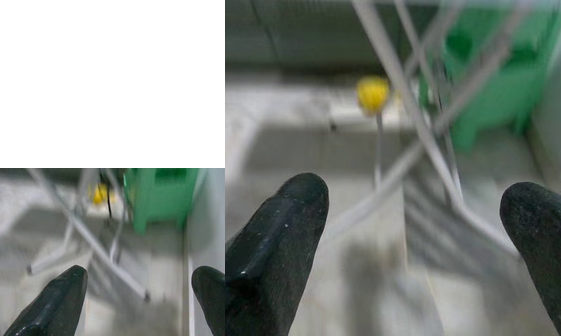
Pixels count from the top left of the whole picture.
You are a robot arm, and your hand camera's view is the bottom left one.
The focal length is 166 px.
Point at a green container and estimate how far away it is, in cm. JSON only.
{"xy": [162, 192], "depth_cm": 83.8}
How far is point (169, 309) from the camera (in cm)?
76.3
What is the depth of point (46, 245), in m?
0.929
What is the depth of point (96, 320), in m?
0.714
